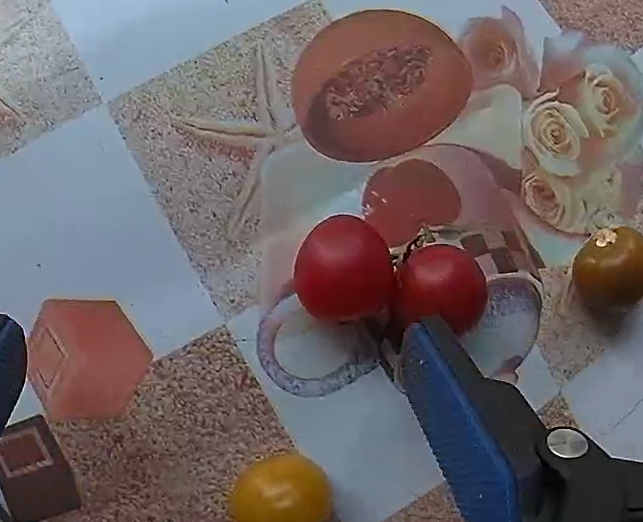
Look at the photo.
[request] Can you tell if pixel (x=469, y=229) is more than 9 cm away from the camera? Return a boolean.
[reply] True
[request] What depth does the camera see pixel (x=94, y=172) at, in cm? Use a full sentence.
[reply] The range from the camera to pixel (x=94, y=172) is 13.8 cm.
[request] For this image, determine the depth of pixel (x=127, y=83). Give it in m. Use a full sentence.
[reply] In camera coordinates, pixel (x=127, y=83) has a depth of 0.143 m.
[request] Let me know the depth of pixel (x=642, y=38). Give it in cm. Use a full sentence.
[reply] From the lens, pixel (x=642, y=38) is about 17.1 cm away.
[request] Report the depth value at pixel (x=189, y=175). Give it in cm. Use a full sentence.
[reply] The distance from the camera to pixel (x=189, y=175) is 14.2 cm.
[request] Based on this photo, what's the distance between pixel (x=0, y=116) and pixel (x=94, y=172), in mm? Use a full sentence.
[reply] Going straight from pixel (x=0, y=116) to pixel (x=94, y=172) covers 32 mm.
